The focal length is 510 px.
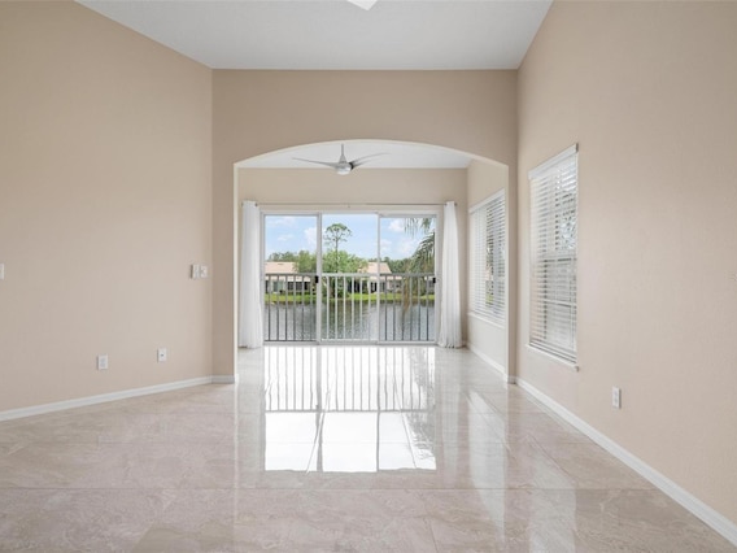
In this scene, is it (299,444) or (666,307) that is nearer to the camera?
(666,307)

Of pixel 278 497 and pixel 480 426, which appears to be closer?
pixel 278 497

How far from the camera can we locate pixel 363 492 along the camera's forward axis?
2.56 m

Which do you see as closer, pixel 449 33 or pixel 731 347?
pixel 731 347

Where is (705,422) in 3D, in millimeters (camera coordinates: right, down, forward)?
(1517, 658, 2325)

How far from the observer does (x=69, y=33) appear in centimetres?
404

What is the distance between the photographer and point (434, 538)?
6.97 ft

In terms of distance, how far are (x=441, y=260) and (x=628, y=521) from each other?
221 inches

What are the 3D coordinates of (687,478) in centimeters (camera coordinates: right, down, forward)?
(151, 96, 245)

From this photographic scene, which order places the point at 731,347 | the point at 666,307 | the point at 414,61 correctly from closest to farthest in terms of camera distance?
the point at 731,347
the point at 666,307
the point at 414,61

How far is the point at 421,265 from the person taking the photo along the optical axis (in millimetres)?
7916

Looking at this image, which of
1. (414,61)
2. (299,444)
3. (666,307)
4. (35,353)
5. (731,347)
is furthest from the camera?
(414,61)

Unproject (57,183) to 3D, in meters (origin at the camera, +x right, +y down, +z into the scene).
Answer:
(-2.44, -0.73, 3.97)

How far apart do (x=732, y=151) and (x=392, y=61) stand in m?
3.49

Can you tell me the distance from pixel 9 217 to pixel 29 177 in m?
0.34

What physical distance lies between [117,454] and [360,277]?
509 centimetres

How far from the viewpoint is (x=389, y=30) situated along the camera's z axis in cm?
447

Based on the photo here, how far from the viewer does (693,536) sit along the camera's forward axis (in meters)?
2.17

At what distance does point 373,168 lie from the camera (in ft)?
25.2

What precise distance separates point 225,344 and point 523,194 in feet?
10.9

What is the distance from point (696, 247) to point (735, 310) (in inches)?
15.1

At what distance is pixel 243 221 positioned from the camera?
752cm

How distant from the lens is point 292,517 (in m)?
2.30
